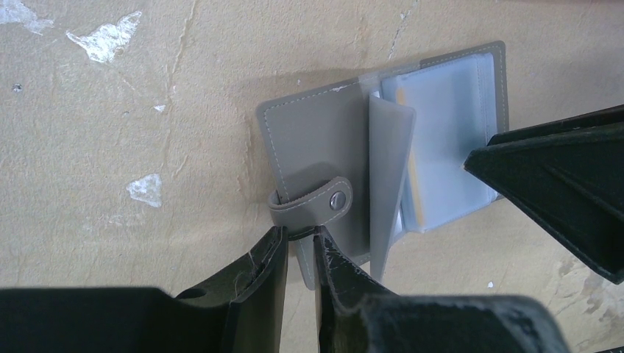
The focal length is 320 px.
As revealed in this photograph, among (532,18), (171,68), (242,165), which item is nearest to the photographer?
(171,68)

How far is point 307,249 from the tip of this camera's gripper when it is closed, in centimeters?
1.8

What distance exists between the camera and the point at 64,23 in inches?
5.17

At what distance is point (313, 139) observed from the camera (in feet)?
0.515

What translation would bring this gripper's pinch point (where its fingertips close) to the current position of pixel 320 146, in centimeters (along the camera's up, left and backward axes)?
(4.1, -1.0, -1.1)

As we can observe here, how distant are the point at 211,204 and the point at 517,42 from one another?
0.687ft

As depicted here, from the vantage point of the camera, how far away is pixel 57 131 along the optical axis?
0.462 ft

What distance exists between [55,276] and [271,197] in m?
0.116

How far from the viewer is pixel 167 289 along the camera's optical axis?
0.175 meters

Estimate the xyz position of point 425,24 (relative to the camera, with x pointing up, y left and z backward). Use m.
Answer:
(0.087, -0.061, -0.176)

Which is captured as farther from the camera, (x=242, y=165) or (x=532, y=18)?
(x=532, y=18)

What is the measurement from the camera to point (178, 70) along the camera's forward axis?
148 mm

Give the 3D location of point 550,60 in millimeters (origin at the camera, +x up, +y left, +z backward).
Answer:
(79, -155, -207)

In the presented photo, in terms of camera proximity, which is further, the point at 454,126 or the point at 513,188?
the point at 454,126

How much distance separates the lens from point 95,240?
0.516ft

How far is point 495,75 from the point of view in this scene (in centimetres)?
19.6

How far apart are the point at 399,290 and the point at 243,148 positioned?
147 mm

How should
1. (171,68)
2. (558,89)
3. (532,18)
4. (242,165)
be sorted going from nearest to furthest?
(171,68) < (242,165) < (532,18) < (558,89)

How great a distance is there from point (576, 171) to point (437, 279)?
0.409 ft

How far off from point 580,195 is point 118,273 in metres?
0.224

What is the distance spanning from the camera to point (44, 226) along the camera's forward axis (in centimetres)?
14.9

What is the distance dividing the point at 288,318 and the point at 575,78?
0.254 metres

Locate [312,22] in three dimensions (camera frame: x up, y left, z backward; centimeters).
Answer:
(7.9, 0.2, -15.9)

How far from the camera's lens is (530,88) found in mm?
208

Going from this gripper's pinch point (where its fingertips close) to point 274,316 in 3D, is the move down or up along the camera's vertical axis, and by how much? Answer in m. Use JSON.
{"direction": "down", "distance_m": 0.020}

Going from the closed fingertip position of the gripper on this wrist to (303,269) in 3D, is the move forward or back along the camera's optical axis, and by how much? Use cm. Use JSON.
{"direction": "forward", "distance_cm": 2.8}
